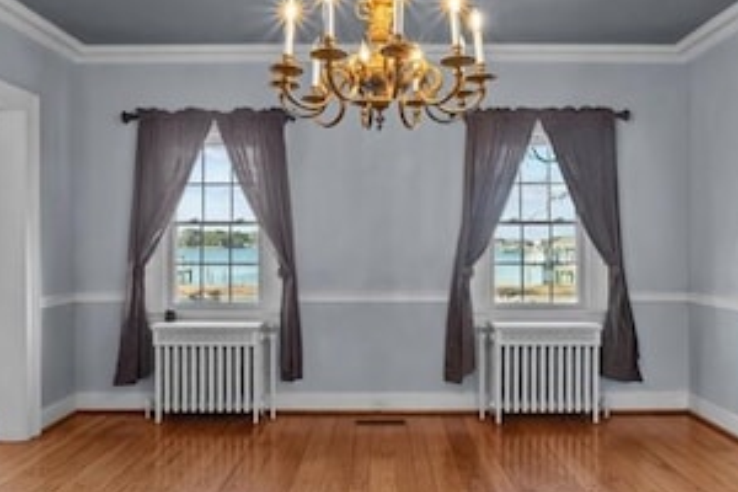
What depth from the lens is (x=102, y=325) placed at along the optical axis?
6.06 meters

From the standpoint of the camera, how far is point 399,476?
14.4ft

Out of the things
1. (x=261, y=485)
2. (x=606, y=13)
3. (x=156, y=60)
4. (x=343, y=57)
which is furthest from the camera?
(x=156, y=60)

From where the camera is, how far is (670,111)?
5.97 meters

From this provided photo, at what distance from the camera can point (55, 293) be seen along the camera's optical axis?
5.71 m

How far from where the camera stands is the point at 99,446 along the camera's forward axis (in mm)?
5081

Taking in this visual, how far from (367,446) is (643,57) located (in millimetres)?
3570

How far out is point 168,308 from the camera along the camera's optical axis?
6.01m

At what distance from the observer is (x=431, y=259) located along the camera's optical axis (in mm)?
5984

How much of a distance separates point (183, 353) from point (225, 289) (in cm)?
62

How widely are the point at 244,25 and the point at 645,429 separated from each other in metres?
3.96

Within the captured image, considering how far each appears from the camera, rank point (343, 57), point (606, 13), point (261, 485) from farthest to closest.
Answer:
point (606, 13) → point (261, 485) → point (343, 57)

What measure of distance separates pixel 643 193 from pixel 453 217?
58.3 inches

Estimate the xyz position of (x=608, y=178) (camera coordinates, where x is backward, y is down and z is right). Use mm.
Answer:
(-5880, -520, 1826)

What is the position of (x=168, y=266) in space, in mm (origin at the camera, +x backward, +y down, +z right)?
(-6077, 155, -1556)

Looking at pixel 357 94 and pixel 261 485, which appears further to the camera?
pixel 261 485

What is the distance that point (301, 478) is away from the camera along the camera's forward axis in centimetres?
438

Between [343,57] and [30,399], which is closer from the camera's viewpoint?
[343,57]

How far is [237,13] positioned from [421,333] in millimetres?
2706

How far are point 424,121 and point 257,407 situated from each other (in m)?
2.47

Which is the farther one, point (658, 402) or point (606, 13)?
point (658, 402)

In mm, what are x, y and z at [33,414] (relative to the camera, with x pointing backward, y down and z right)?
(-5303, 1125, -2254)

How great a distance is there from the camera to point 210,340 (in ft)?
18.6
